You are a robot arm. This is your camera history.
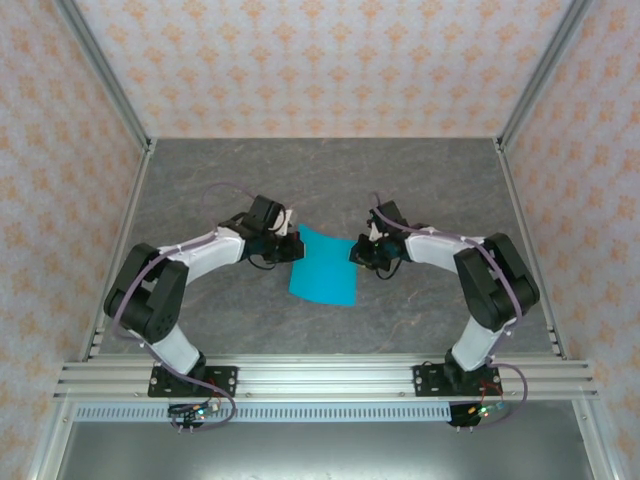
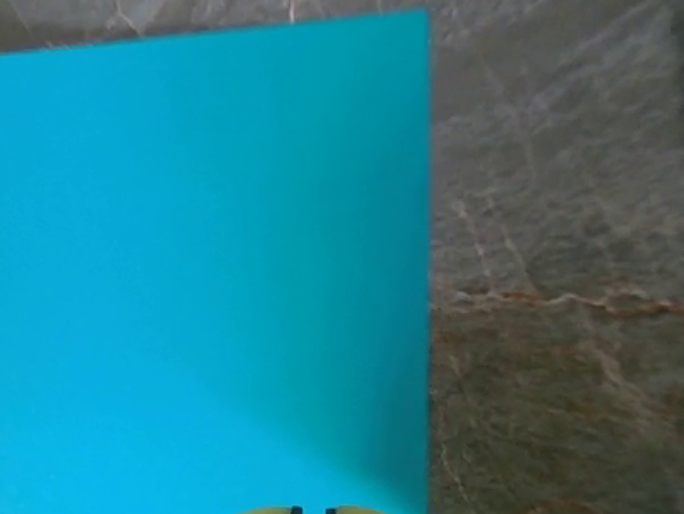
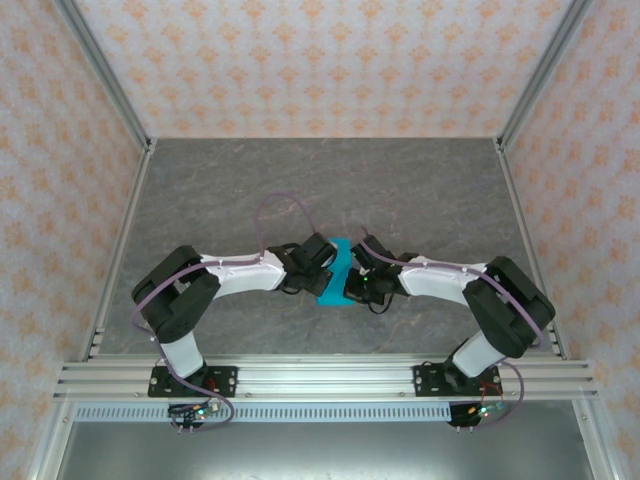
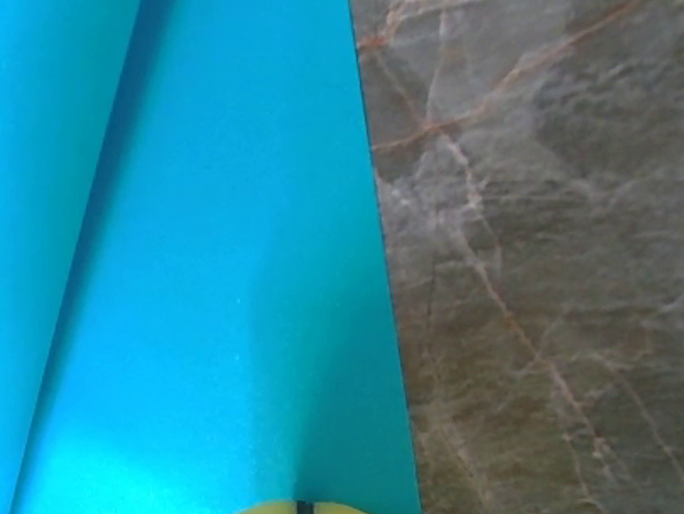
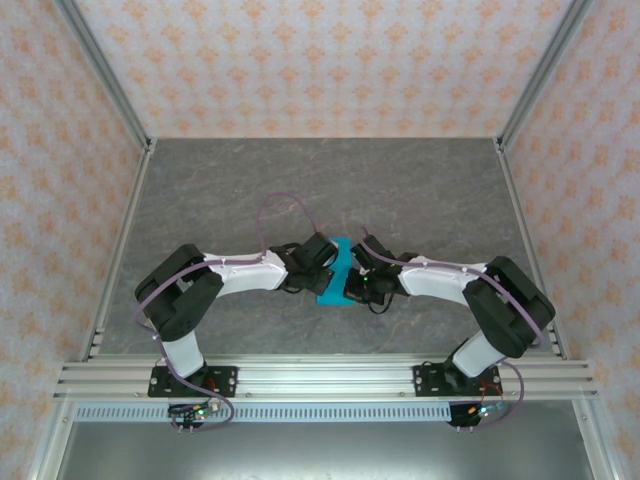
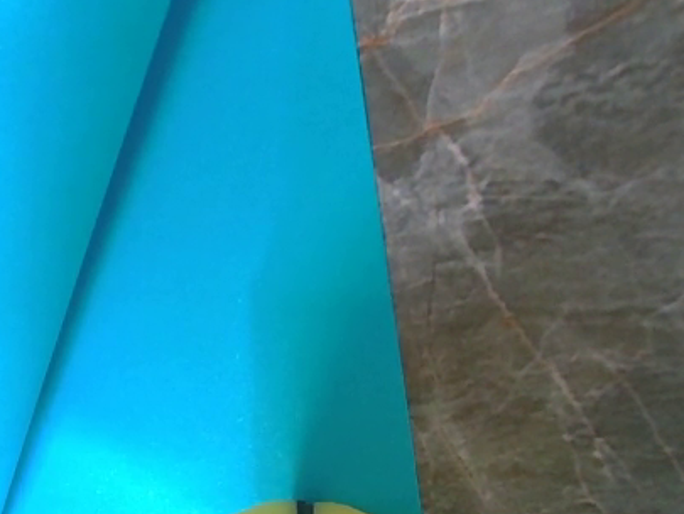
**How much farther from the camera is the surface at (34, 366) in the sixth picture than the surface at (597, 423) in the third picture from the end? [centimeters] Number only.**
3.0

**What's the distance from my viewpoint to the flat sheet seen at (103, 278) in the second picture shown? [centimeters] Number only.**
11.3

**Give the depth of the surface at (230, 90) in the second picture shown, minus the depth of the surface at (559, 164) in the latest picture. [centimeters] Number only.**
3.4

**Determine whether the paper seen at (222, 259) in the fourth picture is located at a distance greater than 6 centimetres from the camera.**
Yep.

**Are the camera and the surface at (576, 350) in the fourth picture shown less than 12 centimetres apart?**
Yep.

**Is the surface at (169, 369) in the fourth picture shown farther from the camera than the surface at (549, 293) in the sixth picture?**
Yep.

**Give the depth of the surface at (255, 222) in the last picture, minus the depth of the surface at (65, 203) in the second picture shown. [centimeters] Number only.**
-3.6

